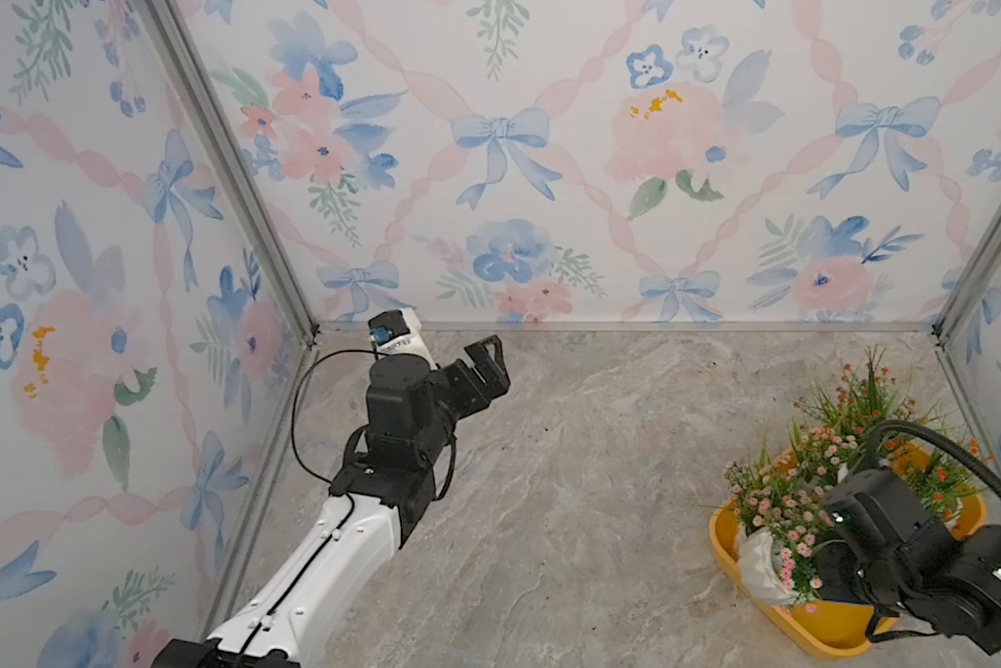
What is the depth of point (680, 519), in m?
0.986
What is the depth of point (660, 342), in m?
1.210
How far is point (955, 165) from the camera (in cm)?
102.2
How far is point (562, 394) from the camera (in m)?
1.132
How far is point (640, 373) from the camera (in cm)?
116.5
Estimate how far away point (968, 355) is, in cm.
122.2
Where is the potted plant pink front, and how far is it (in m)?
(774, 547), 0.728 m
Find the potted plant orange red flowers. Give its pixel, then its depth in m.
(946, 487), 0.874 m
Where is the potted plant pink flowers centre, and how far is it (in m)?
(796, 472), 0.839 m
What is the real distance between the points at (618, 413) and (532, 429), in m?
0.145
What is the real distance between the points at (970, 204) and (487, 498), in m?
0.891
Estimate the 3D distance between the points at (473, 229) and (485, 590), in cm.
57.0
